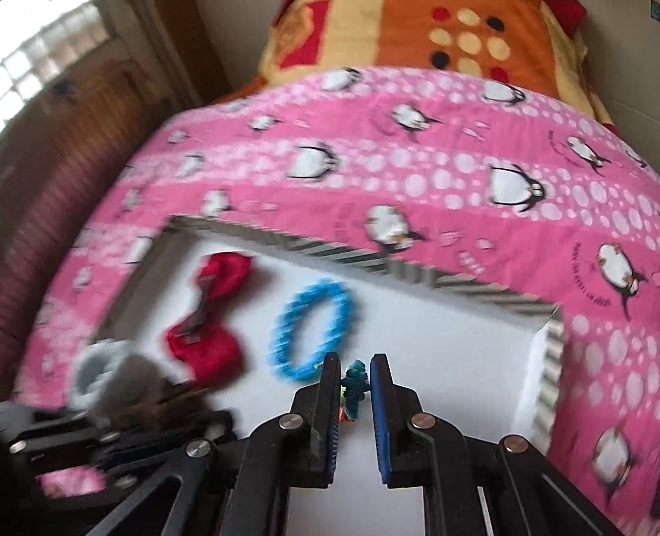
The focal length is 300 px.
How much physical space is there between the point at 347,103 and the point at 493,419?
343 millimetres

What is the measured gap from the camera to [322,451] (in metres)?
0.07

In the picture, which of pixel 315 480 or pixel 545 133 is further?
pixel 545 133

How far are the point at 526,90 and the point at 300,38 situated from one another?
1.116 feet

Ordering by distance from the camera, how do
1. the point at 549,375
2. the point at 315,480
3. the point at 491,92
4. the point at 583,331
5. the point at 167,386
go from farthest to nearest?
the point at 491,92, the point at 167,386, the point at 583,331, the point at 549,375, the point at 315,480

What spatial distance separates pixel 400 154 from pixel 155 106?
663mm

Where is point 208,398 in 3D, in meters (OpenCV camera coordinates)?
(-0.089, 0.092, 0.190)

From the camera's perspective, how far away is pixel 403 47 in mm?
319

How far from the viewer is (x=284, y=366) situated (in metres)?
0.19

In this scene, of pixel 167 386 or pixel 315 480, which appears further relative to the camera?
pixel 167 386

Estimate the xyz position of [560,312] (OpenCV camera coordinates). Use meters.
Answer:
(0.128, 0.023, 0.130)

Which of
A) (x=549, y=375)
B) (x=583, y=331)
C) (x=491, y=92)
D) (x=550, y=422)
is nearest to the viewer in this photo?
(x=550, y=422)

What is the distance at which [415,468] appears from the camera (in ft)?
0.20

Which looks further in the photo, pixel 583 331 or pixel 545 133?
pixel 545 133

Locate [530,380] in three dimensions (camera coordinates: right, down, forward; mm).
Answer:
(119, 66, 141)

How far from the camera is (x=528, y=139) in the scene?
231 mm

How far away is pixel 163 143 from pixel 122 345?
0.41m

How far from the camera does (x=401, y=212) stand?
240mm

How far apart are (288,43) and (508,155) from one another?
1.278 ft

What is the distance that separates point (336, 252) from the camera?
0.20 meters

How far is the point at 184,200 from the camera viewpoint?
33.5cm

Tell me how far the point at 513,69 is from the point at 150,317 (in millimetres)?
502

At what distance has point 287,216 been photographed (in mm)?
271
